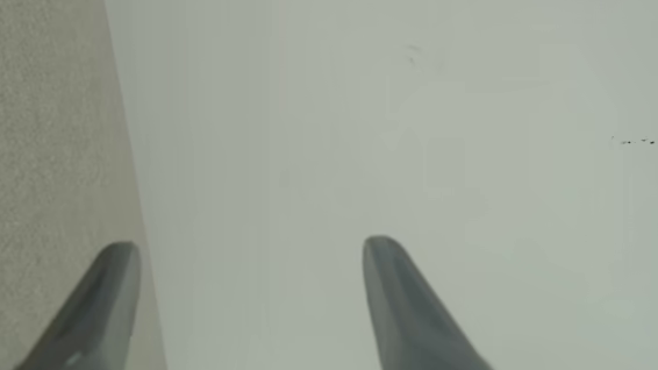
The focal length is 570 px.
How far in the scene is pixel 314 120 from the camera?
633mm

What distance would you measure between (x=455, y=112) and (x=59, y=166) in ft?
1.501

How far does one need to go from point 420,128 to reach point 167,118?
10.97 inches

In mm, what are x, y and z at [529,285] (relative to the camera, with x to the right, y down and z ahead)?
(256, 130, 755)

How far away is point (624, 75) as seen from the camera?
617mm

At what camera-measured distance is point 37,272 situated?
9.48 inches

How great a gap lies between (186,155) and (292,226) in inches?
6.12

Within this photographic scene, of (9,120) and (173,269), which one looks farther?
(173,269)

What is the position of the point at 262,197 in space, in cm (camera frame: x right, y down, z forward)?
(-8.2, 1.4, 68.0)

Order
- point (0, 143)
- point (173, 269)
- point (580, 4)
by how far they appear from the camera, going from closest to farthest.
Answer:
point (0, 143), point (580, 4), point (173, 269)

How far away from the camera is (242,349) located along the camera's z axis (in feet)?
2.661

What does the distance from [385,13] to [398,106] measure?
0.328ft

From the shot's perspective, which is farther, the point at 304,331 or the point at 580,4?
the point at 304,331

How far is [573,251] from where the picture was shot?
0.728m

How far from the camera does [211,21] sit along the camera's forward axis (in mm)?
576

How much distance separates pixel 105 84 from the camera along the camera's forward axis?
319 millimetres

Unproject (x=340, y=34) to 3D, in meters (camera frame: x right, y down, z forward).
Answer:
(0.009, -0.152, 0.587)

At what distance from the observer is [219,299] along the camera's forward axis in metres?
0.761

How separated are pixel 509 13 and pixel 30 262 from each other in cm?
50.2

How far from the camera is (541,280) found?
2.464ft

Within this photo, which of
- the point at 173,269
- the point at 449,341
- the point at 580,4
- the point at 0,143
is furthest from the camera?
the point at 173,269

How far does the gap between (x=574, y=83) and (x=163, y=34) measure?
0.428 m

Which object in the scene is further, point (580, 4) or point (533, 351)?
point (533, 351)
